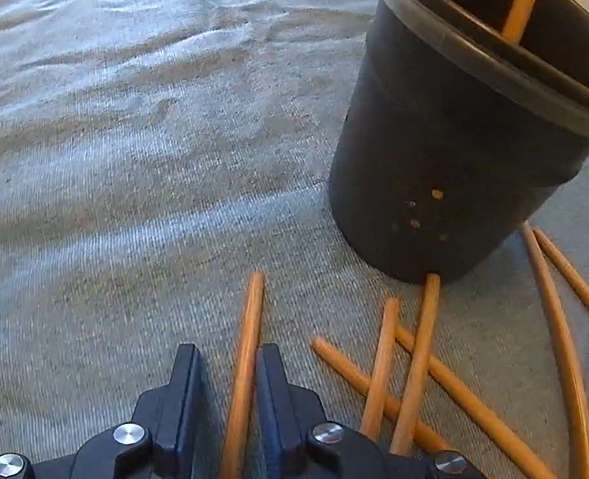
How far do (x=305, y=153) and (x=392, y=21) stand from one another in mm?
88

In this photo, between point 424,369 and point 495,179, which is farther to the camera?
point 424,369

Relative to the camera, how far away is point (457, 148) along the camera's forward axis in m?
0.092

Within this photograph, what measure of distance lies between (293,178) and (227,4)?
0.149 m

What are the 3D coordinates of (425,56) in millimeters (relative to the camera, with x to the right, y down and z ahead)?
(31, -40, 80)

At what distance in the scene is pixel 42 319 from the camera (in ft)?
0.394

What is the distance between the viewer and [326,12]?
0.230 m

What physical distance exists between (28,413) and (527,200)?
0.563ft

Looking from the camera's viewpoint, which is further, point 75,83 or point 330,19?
point 330,19

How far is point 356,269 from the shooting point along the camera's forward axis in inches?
5.68

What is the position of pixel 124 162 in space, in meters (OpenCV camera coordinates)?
(-0.071, -0.034, 0.156)

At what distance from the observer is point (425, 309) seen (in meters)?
0.135

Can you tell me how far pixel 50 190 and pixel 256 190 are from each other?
88 millimetres

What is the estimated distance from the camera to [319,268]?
143 mm

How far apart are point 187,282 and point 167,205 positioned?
34 millimetres

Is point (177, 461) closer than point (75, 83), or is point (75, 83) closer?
point (177, 461)

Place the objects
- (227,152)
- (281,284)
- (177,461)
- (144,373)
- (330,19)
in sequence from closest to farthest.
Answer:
(177,461), (144,373), (281,284), (227,152), (330,19)

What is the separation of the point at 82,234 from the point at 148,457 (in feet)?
0.322

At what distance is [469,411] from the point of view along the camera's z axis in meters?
0.122

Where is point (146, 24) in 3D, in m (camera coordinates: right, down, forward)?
(-0.086, -0.136, 0.210)

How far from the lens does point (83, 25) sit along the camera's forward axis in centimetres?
20.9

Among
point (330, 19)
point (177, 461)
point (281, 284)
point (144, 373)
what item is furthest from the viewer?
point (330, 19)

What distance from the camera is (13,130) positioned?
16.1cm
